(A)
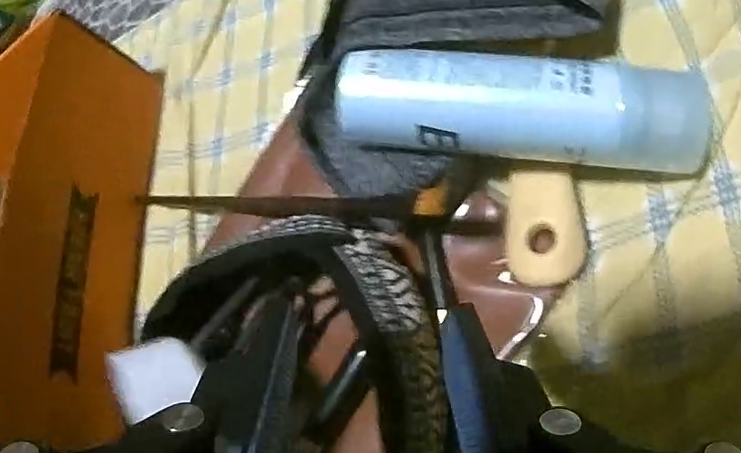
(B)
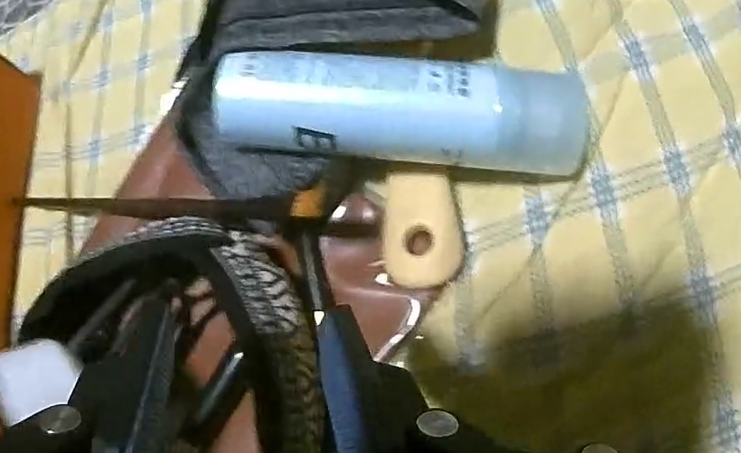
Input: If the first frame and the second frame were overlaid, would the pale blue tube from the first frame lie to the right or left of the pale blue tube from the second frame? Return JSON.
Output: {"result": "right"}
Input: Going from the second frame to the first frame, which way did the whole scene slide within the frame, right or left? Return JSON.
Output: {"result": "right"}
